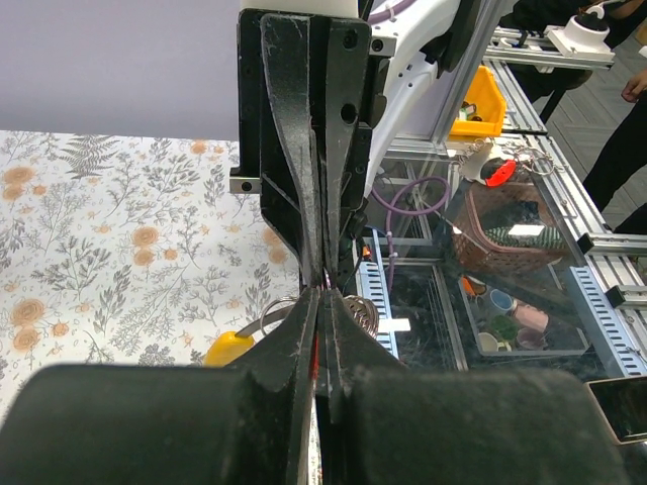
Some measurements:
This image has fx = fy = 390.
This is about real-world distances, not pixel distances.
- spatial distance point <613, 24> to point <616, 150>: 0.38 m
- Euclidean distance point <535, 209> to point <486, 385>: 0.84 m
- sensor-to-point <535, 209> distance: 0.76 m
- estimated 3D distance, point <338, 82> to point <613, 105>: 3.20 m
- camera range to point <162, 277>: 0.58 m
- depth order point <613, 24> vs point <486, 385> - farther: point <613, 24>
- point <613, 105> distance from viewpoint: 2.59 m
